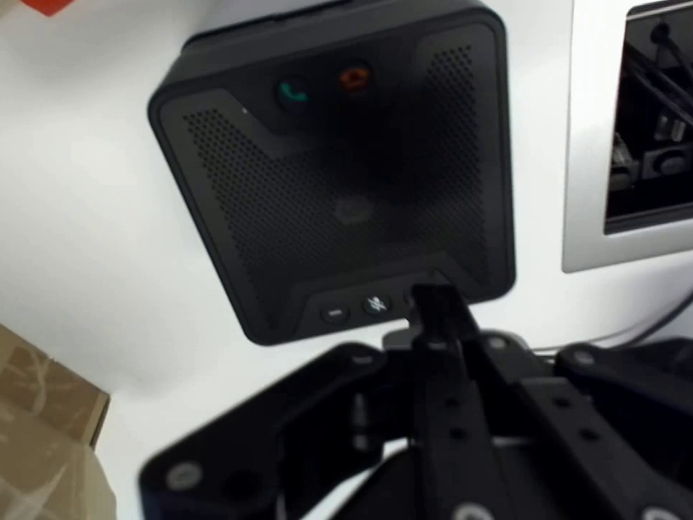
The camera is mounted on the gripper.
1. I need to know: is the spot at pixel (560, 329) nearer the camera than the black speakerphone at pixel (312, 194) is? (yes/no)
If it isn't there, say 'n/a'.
no
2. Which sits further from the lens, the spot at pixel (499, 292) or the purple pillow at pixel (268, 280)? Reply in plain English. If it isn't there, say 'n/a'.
n/a
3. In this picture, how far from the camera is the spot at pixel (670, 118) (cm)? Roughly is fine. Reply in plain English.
Its depth is about 27 centimeters.
